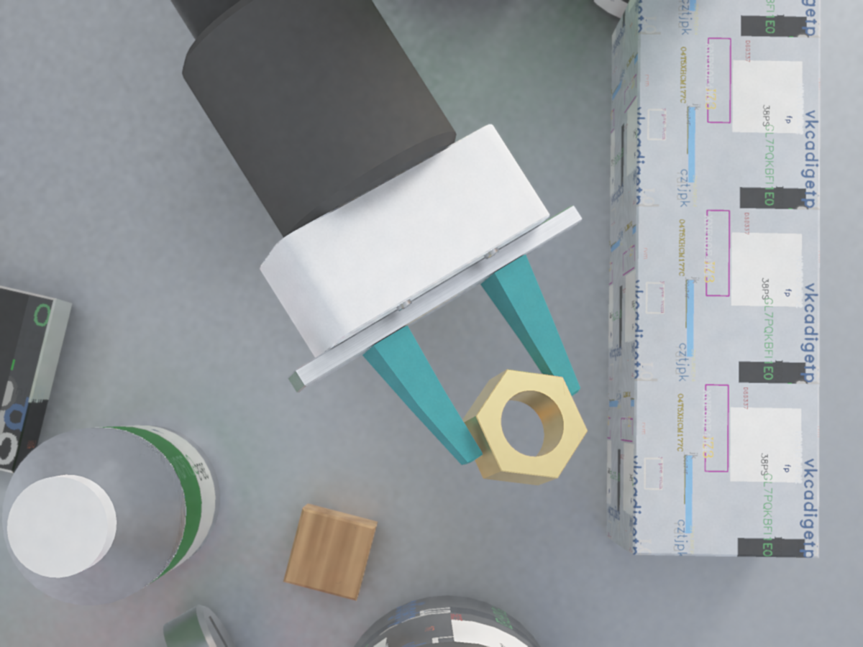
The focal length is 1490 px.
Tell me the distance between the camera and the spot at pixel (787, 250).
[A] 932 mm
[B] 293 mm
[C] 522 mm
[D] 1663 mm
C
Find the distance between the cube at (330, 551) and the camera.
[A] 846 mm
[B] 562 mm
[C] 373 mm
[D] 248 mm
B
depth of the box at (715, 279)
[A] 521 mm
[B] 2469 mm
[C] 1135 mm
A
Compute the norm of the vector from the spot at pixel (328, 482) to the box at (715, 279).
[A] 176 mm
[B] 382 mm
A
